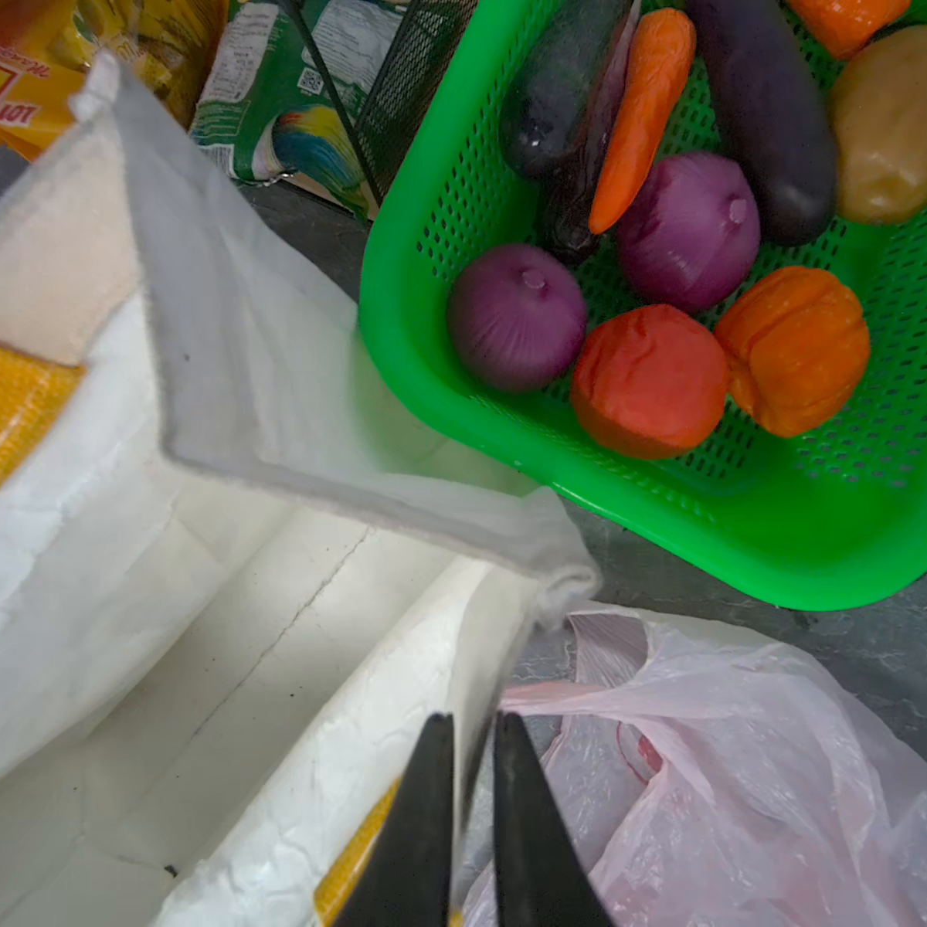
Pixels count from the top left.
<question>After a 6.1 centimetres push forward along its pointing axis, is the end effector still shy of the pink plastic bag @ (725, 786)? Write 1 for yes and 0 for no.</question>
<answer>1</answer>
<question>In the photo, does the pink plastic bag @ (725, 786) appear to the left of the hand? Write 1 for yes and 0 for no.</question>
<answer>0</answer>
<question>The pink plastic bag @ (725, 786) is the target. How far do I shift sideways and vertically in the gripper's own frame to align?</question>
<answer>right: 14.1 centimetres and down: 19.3 centimetres</answer>
